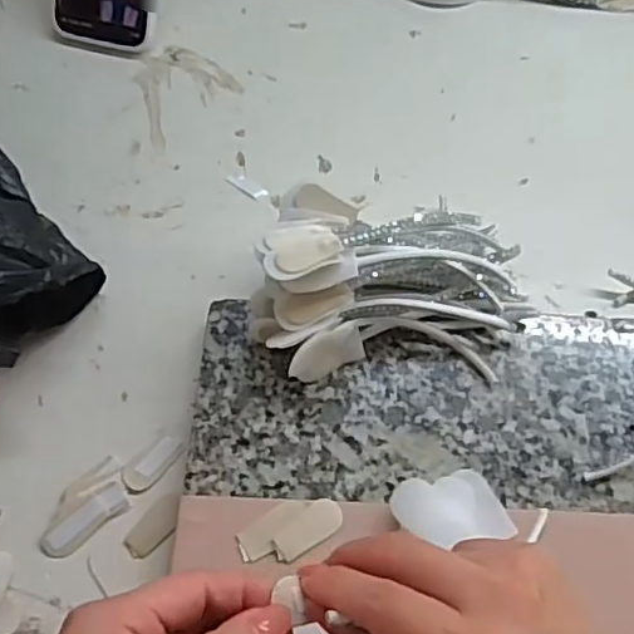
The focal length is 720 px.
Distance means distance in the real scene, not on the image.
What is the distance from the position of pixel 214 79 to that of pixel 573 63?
287 millimetres

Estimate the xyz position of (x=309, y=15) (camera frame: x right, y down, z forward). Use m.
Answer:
(-0.006, -0.251, 0.597)

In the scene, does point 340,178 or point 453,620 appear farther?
point 340,178

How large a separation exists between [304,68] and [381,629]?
1.449ft

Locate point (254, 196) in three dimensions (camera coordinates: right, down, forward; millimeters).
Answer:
(-44, -85, 511)

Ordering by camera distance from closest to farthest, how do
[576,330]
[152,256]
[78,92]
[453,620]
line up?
[453,620] → [576,330] → [152,256] → [78,92]

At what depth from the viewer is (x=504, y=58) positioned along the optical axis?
1.887 ft

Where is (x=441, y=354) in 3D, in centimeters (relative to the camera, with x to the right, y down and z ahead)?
(7.5, 2.2, 43.0)

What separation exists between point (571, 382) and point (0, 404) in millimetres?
342

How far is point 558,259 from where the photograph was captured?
1.614 ft

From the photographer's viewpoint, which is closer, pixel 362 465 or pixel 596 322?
pixel 362 465

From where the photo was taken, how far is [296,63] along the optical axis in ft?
1.88

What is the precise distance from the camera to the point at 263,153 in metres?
0.53

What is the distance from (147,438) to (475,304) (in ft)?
0.69

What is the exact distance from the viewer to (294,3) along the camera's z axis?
1.992 feet

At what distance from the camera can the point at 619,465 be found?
39.8 centimetres

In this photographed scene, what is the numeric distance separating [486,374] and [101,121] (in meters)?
0.34

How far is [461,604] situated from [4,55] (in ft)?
1.76

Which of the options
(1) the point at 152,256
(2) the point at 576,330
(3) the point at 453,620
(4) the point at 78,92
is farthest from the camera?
(4) the point at 78,92

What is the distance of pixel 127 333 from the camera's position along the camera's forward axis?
18.37 inches

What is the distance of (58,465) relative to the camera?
424 mm

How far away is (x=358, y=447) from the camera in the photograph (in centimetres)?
40.5

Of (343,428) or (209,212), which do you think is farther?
(209,212)
